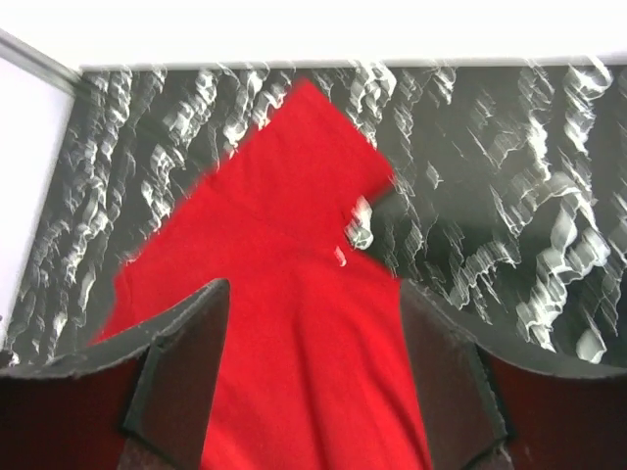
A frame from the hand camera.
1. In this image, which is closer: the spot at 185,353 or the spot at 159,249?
The spot at 185,353
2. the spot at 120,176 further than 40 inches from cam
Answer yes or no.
No
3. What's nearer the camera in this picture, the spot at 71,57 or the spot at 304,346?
The spot at 304,346
